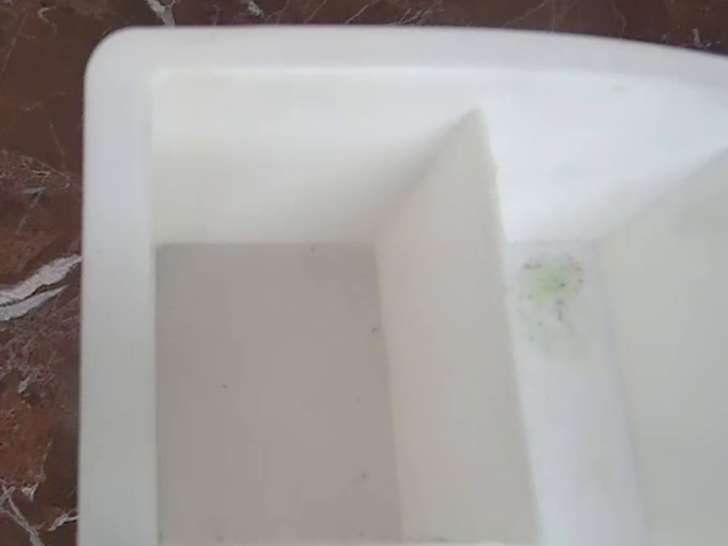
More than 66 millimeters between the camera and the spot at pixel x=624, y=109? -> Yes
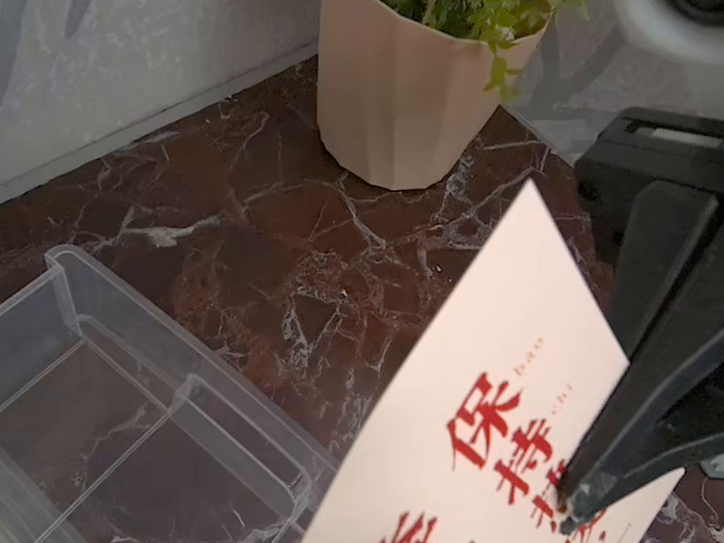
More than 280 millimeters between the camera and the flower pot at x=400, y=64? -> Yes
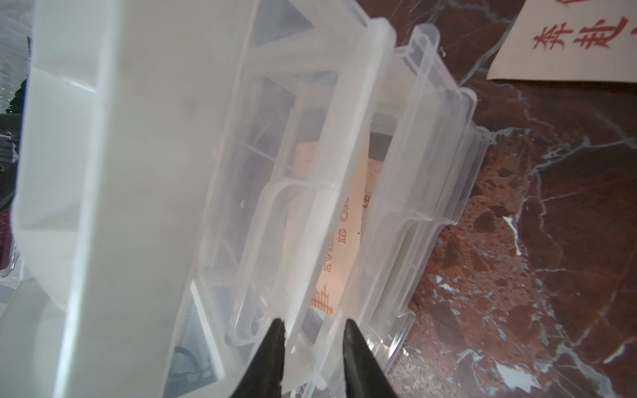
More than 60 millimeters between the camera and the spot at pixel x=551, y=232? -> Yes
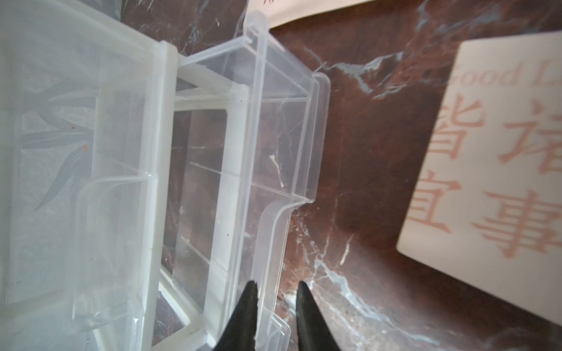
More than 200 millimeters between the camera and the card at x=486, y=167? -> No
